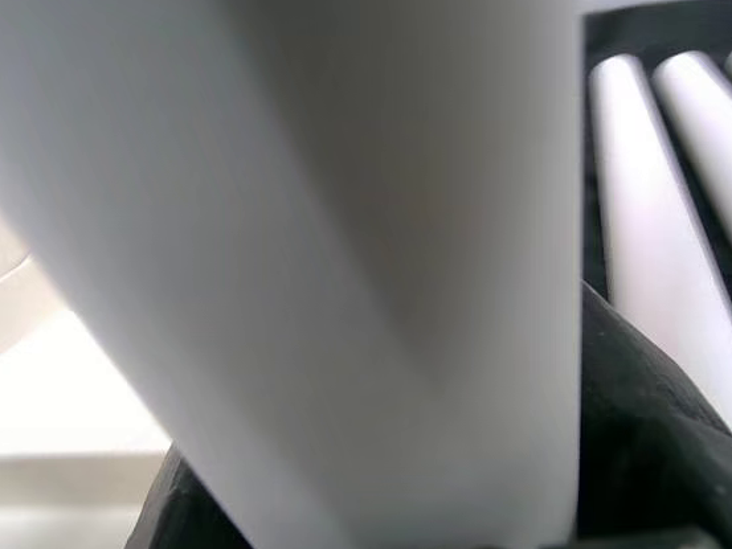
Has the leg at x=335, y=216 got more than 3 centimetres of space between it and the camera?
yes
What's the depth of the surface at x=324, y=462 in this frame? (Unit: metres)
about 0.061 metres
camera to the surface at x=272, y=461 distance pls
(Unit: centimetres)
about 6.2 centimetres
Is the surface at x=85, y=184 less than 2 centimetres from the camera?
no
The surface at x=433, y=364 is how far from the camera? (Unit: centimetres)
about 5.6 centimetres
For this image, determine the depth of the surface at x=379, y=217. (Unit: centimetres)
about 4.8 centimetres
